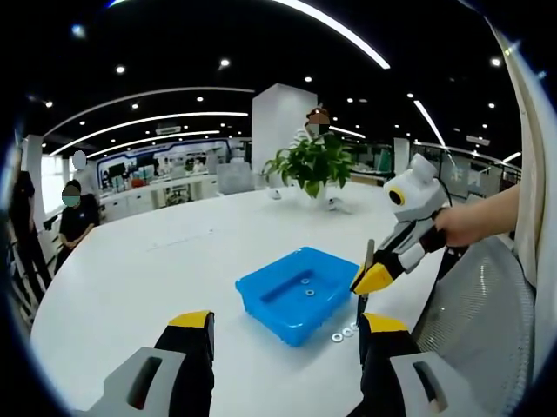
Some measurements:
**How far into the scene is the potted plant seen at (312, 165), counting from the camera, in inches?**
~26.6 inches

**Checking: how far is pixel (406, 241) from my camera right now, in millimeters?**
~189 millimeters

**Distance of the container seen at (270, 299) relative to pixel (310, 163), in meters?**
~0.539 meters

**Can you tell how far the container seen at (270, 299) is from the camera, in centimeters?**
~28.6 centimeters

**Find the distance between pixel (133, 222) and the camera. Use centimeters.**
~66.2 centimeters

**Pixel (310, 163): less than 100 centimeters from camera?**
yes

